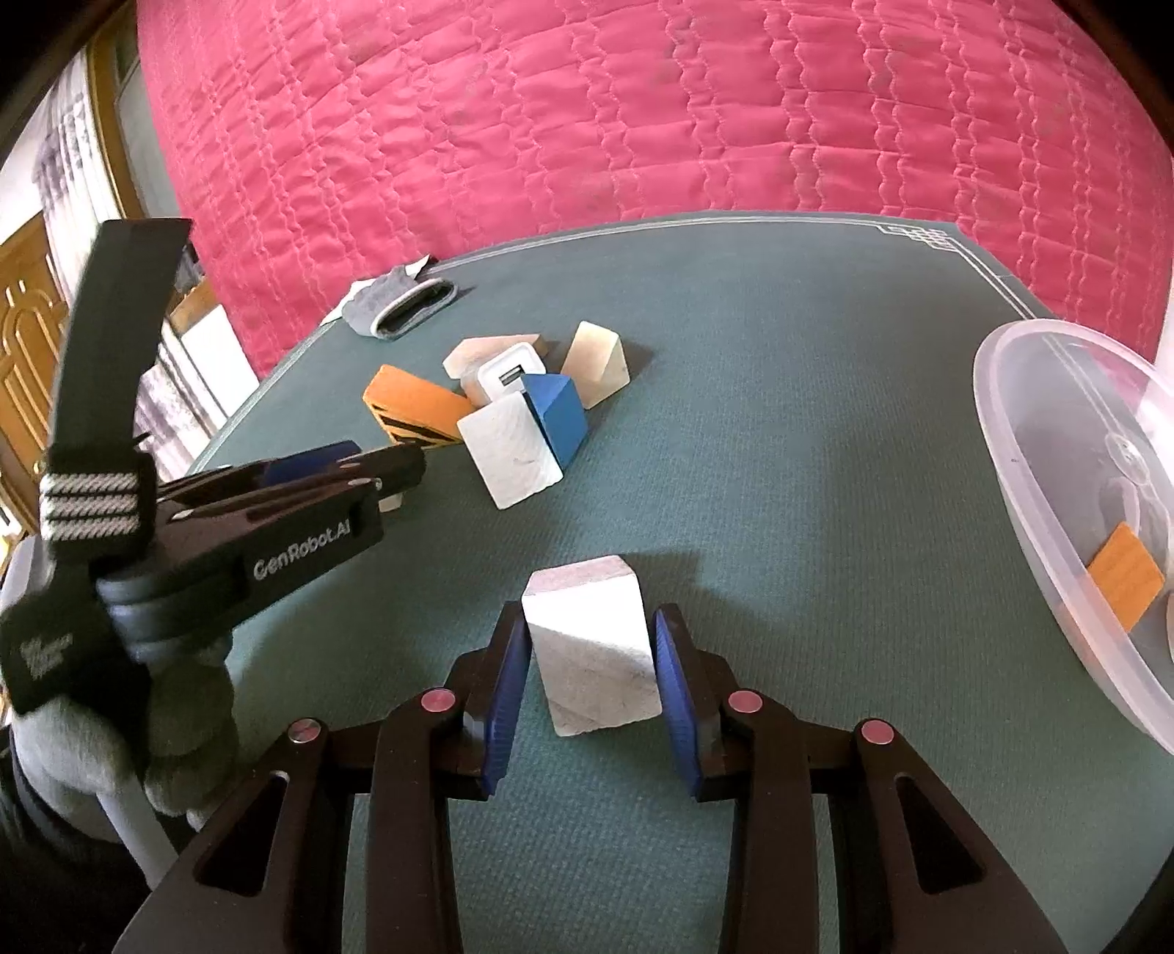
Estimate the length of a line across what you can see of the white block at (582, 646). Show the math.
Physical span ≈ 2.9 cm
Endpoints: (535, 657), (647, 633)
Span in pixels = √((647 - 535)² + (657 - 633)²) = 115 px
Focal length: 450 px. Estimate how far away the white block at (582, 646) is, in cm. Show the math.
Depth = focal length · physical span / span in pixels = 450 · 2.9 / 115 = 11.3 cm
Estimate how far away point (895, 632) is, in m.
0.108
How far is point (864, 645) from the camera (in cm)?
10.9
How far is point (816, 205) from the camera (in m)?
0.365
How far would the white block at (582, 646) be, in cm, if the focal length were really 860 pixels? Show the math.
Depth = focal length · physical span / span in pixels = 860 · 2.9 / 115 = 21.7 cm
